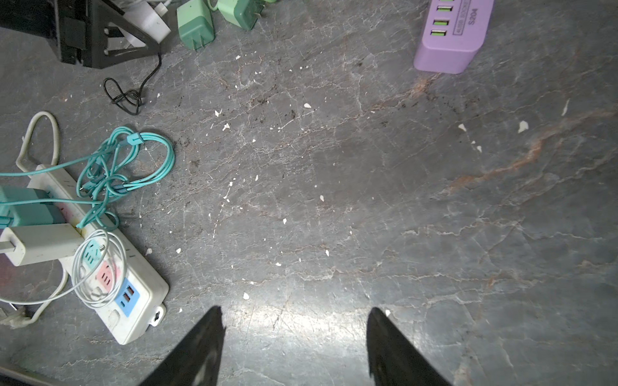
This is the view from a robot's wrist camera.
- distance from camera to point [123, 184]?
- Around 11.8 inches
- If I'm looking through this camera, how far away is point [265, 148]?
- Around 10.6 inches
- Which one is deeper in the image, point [244, 78] or point [144, 63]?
- Point [144, 63]
- Of the two, point [245, 251] and point [516, 193], which is closest to the camera?
- Point [516, 193]
- Estimate the true distance between point [516, 193] and point [144, 63].
- Around 19.7 inches
- Camera-to-point [344, 139] range?
- Around 9.6 inches
